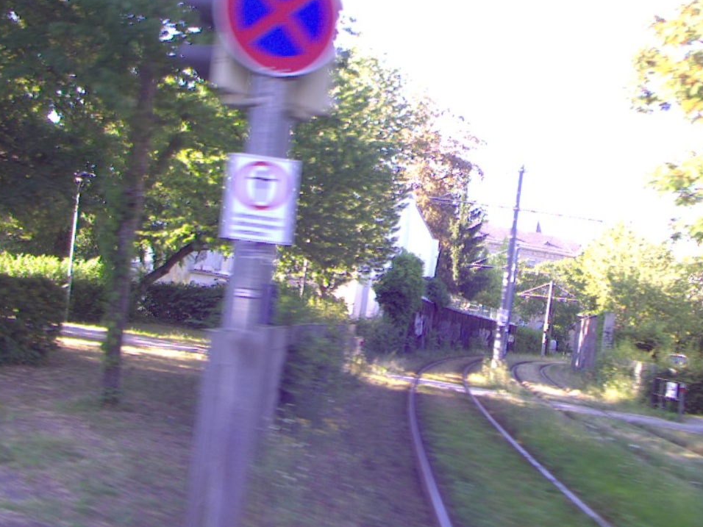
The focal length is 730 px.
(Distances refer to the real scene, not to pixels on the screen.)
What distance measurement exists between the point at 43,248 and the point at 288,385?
950 inches

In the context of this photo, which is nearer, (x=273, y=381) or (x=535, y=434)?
(x=273, y=381)

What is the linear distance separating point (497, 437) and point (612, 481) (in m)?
2.84

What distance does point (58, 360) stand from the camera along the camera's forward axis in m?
12.6

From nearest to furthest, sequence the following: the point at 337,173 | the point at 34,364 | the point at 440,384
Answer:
the point at 34,364 < the point at 337,173 < the point at 440,384

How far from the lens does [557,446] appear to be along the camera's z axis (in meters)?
9.75

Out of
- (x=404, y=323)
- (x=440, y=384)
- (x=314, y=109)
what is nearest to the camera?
(x=314, y=109)

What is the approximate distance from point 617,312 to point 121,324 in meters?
30.1

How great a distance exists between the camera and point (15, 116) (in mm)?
9855

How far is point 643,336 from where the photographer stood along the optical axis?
27.5 meters

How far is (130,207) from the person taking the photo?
8.21m

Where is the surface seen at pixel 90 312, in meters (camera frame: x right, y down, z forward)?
(-9.13, 1.73, 26.32)

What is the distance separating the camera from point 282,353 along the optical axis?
7.53 metres

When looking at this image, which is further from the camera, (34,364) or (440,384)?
(440,384)

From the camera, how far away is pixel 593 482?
7.64 m

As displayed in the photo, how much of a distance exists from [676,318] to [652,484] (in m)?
26.1

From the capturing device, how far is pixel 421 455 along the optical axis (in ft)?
27.9

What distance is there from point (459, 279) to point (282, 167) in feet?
173

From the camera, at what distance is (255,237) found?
3.57 m

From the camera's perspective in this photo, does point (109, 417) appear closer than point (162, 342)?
Yes

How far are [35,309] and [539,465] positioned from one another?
25.6 ft

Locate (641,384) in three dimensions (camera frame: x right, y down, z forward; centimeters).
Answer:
(820, 328, 1970)

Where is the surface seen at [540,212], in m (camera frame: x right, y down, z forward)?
(6.38, -1.64, 24.25)
